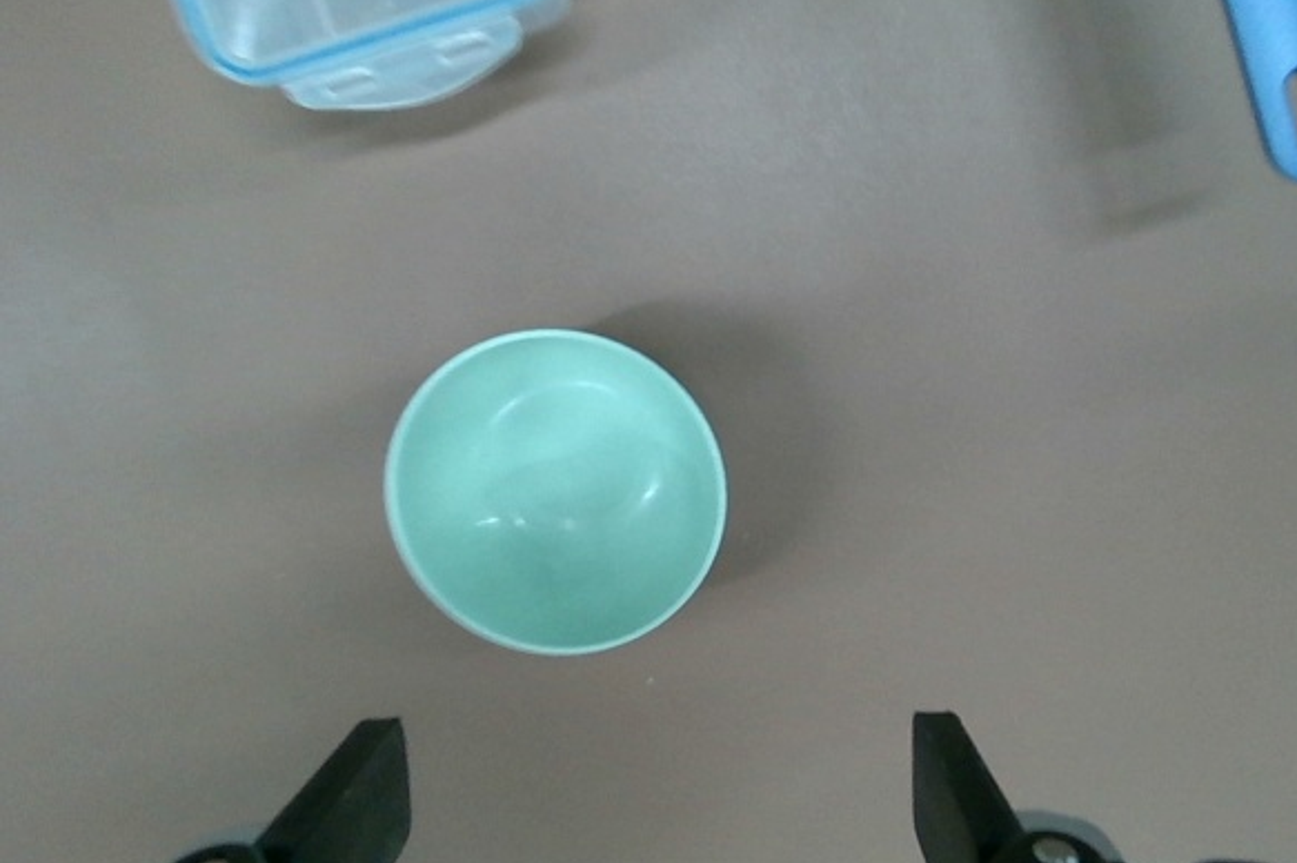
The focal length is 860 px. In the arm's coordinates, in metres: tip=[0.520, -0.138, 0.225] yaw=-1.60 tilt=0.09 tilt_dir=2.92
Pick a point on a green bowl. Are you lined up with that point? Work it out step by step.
Green bowl: at (557, 479)
Spot straight below the gripper: (694, 465)
Offset right in the picture ~ -0.063 m
Offset up in the picture ~ -0.012 m
Picture right, in the arm's axes = (cos(yaw), sin(yaw)) = (cos(-1.60), sin(-1.60)) = (-0.029, -1.000)
Picture up, in the arm's axes = (-sin(yaw), cos(yaw)) = (1.000, -0.029)
Move = offset right * picture right + offset up * picture up = -0.063 * (-0.029, -1.000) + (-0.012) * (1.000, -0.029) = (-0.010, 0.063) m
New position = tip + move = (0.520, -0.138) + (-0.010, 0.063) = (0.510, -0.075) m
Distance to move = sqrt((-0.010)**2 + 0.063**2) = 0.064 m
Lined up (within 0.02 m)? 0.064 >= 0.02, so no
